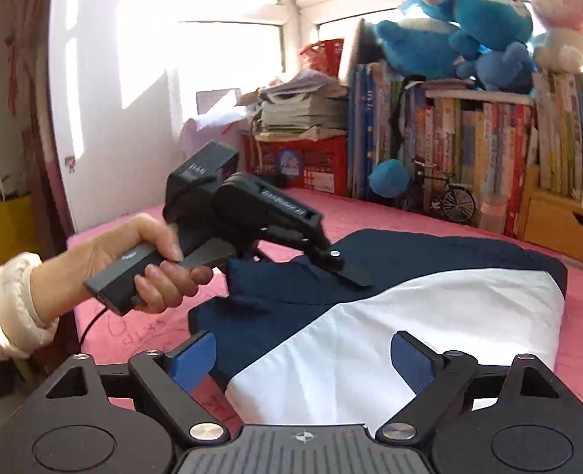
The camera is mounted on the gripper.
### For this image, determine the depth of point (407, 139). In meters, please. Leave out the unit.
0.590

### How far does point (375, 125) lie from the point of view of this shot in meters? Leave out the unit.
0.609

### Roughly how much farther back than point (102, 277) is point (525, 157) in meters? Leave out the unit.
0.200

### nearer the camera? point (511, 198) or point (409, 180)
point (511, 198)

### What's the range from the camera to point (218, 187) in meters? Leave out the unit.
0.271

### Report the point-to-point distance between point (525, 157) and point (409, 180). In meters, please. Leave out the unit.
0.234

